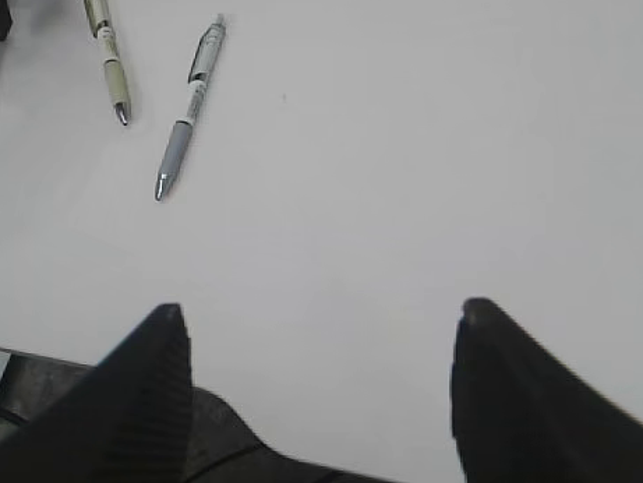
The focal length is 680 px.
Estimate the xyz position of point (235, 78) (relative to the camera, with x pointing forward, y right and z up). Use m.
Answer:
(0.465, -0.060, 0.112)

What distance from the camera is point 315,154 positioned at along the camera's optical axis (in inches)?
16.90

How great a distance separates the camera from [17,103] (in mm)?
490

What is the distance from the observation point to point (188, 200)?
433mm

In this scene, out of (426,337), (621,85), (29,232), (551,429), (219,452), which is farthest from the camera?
(219,452)

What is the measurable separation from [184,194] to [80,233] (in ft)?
0.231

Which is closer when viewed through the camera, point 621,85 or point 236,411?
point 236,411

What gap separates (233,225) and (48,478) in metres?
0.351

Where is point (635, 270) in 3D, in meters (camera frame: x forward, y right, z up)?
(0.366, 0.166, -0.015)

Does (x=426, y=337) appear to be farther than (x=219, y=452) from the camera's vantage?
No

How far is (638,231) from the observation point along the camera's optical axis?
14.70 inches

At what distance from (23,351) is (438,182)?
265mm

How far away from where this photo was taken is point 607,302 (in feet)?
1.189

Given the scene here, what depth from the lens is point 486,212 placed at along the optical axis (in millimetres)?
393

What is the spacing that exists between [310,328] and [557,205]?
15.5cm

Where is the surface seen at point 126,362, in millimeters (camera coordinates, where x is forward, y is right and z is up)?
(97, -27, -16)

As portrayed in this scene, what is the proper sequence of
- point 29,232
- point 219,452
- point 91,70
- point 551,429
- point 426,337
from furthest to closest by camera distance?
point 219,452, point 91,70, point 29,232, point 426,337, point 551,429

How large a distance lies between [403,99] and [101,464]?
1.252 feet

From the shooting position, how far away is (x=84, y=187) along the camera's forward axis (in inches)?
17.74

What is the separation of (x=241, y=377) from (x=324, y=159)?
14.0cm

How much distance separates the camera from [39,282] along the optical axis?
42.9cm

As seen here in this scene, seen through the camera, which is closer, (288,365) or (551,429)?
(551,429)

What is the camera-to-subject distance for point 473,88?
16.82 inches
